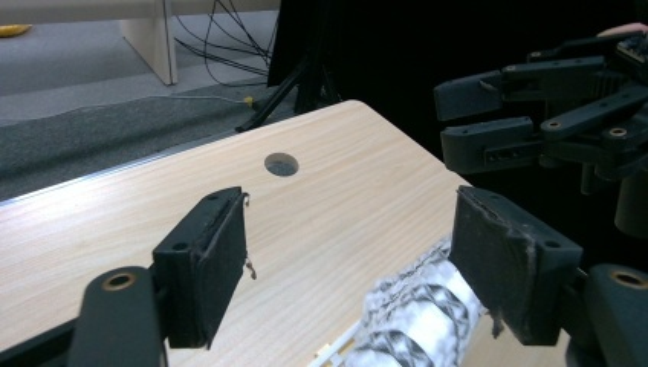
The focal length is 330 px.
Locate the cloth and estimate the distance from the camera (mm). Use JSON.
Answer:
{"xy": [416, 314], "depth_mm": 145}

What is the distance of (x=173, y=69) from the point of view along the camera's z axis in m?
1.585

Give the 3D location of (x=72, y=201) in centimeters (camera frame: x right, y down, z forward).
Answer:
(-27.5, 1.9, 35.9)

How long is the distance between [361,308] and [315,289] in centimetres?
5.2

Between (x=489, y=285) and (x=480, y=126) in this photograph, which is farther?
(x=480, y=126)

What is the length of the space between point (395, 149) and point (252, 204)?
0.274 meters

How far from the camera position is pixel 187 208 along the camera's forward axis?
0.387m

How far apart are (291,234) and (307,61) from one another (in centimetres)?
118.8

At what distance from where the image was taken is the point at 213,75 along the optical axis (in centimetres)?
177.8

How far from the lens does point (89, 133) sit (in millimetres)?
1288

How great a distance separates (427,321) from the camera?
141mm

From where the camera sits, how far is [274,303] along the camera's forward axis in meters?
0.333

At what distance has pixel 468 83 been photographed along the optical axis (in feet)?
0.700

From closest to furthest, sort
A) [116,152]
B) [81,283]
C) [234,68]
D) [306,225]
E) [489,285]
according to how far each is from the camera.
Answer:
1. [489,285]
2. [81,283]
3. [306,225]
4. [116,152]
5. [234,68]

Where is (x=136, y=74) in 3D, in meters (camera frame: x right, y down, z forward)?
(-0.922, -0.540, 1.622)

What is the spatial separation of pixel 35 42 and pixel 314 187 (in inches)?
75.94

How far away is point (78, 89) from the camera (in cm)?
144.3

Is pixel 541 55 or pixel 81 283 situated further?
pixel 81 283
